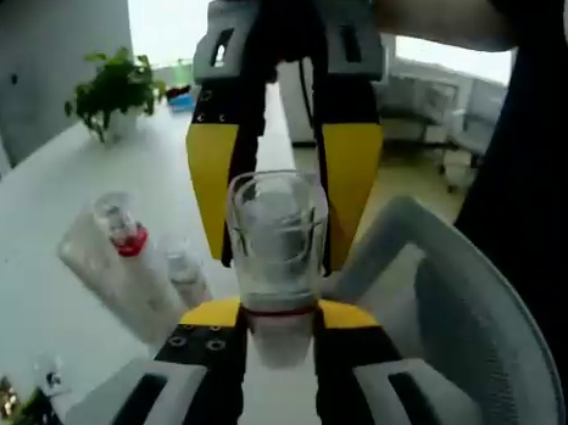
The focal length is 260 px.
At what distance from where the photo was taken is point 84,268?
0.481ft

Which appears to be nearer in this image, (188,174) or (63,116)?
(188,174)

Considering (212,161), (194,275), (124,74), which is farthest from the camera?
(124,74)

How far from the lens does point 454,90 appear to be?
1.780 metres

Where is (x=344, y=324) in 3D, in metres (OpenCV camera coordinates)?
(0.023, 0.042, 0.088)

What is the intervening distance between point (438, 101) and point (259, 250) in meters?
2.541

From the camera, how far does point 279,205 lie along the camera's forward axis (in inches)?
2.68

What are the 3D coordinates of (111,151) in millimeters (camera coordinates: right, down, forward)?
(-567, -190, 700)

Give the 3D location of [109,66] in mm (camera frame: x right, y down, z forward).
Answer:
(-607, -498, 642)

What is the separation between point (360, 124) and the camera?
8.3cm

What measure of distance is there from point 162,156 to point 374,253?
2.034ft

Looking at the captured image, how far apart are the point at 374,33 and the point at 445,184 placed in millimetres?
2365

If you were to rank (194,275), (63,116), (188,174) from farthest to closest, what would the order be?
(63,116) → (188,174) → (194,275)

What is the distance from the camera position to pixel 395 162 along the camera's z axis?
2.300 metres

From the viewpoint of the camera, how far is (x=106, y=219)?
18.9 cm

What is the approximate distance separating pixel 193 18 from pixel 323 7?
2.348 m

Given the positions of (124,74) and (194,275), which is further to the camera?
(124,74)

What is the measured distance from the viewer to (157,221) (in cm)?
43.8

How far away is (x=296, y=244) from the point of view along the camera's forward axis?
6.9cm

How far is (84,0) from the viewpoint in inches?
48.97

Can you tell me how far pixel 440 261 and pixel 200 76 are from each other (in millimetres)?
231

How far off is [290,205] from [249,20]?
0.096 m

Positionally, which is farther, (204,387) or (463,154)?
(463,154)
